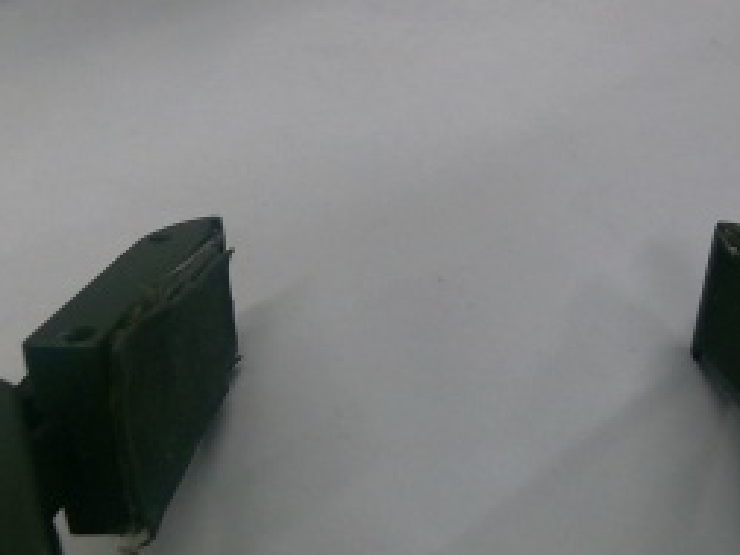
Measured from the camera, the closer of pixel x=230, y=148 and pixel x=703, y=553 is pixel x=703, y=553.
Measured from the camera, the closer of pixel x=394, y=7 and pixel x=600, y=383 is pixel x=600, y=383.
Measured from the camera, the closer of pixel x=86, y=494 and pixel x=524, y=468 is pixel x=86, y=494.
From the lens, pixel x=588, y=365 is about 10 centimetres away.
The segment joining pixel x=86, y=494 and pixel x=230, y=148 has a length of 8 centimetres.
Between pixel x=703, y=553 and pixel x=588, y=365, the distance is 3 centimetres.
